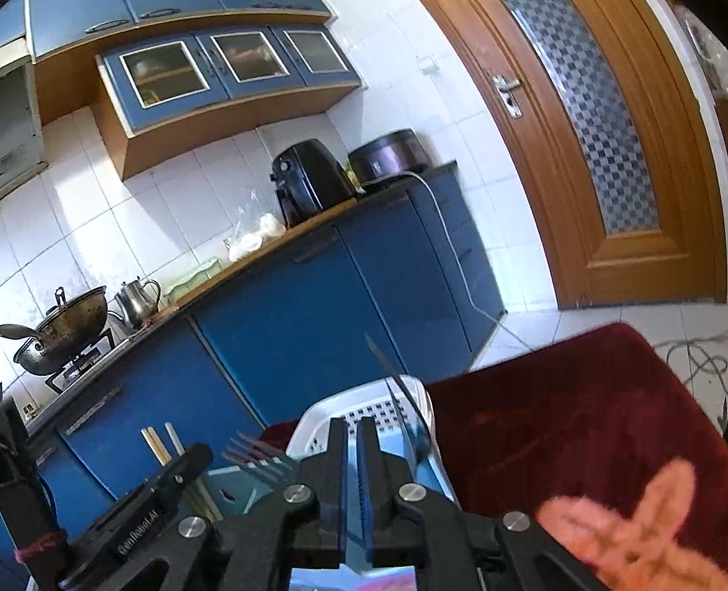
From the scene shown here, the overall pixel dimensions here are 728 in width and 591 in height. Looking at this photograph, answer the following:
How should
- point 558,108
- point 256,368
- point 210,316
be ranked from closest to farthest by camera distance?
1. point 210,316
2. point 256,368
3. point 558,108

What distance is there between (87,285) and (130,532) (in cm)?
110.7

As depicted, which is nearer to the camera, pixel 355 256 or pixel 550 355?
pixel 550 355

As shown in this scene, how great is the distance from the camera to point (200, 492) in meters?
0.193

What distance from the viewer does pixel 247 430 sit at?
685 millimetres

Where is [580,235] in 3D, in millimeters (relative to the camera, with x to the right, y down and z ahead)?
(873, -270, 1160)

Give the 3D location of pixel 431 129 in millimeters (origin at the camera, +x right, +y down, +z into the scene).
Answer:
(306, -754, 1374)

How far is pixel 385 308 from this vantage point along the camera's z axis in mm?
1026

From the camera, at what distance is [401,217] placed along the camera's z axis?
1.127 meters

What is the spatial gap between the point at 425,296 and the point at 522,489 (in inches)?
37.71

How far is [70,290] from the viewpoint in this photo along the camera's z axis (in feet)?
2.632

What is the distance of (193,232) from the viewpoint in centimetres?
112.8

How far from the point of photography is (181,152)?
3.569ft

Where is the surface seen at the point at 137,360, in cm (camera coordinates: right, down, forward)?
(-44.3, 11.4, 54.8)

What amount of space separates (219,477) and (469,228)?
1.430m

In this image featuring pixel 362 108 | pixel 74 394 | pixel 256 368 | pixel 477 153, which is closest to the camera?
pixel 74 394

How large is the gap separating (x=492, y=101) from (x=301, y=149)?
76.4cm

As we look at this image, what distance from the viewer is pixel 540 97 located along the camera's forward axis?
986 millimetres

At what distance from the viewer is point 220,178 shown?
1.215 metres

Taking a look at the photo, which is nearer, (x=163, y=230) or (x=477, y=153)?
(x=163, y=230)

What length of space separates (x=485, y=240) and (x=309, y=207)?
833mm

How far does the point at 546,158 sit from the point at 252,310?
117.9 centimetres

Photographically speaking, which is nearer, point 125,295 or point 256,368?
point 256,368
